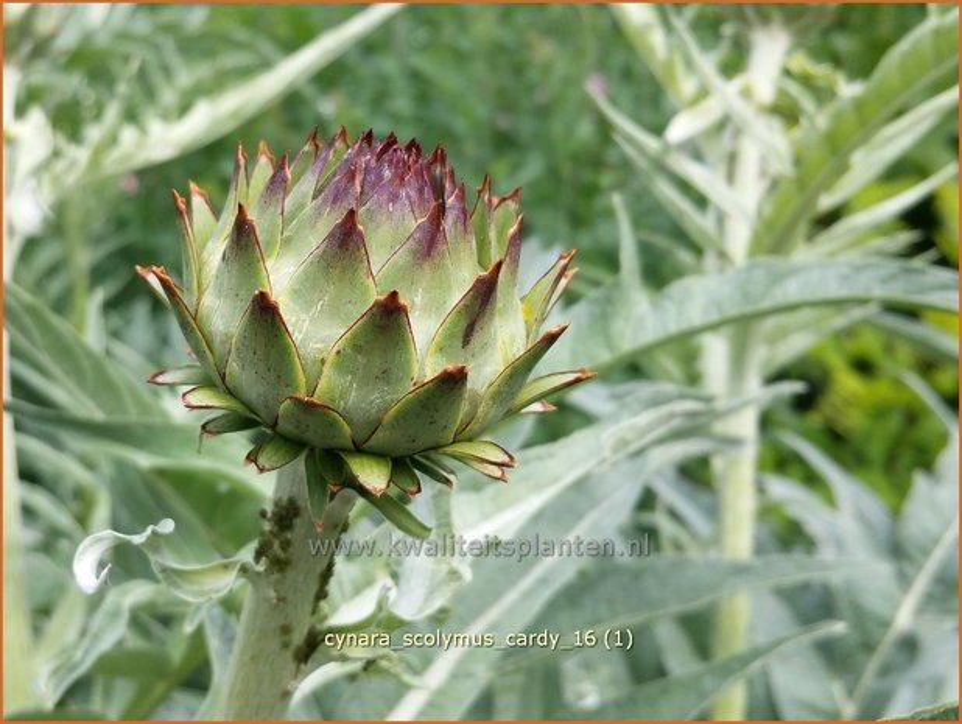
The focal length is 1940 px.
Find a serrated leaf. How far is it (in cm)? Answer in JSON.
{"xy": [744, 302], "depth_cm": 57.6}
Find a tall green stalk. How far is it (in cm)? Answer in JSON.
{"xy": [740, 372], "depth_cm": 67.6}
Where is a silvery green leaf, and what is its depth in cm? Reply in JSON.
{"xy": [696, 682], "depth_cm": 59.7}
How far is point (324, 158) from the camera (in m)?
0.457
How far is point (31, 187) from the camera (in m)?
0.689
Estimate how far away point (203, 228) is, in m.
0.473
